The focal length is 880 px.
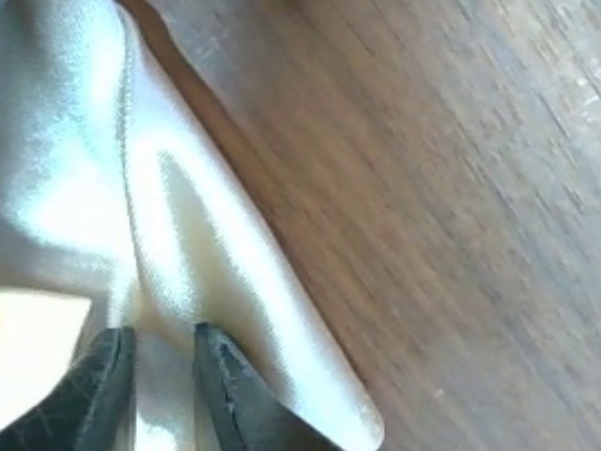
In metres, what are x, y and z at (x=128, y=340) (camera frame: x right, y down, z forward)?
(-0.027, 0.018, 0.135)

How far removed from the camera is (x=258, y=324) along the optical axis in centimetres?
14.4

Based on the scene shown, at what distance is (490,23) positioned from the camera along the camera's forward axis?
0.438ft

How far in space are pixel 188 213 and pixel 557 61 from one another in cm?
5.9

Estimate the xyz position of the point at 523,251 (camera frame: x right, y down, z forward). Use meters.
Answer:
(0.035, 0.004, 0.145)

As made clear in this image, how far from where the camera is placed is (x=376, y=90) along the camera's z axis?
0.452 ft

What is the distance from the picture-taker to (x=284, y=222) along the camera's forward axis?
5.77 inches

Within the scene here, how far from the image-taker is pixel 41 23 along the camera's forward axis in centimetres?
13.1

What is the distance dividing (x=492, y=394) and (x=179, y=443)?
0.181 ft

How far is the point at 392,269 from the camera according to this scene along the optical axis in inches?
5.83

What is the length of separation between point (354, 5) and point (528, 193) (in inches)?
1.55

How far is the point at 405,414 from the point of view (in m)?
0.157

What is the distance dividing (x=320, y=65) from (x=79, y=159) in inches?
1.62

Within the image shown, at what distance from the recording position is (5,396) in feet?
0.486

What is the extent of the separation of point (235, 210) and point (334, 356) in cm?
3.1

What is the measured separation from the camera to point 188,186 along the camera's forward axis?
138 mm

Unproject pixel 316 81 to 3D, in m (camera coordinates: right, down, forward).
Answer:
(0.002, -0.022, 0.138)
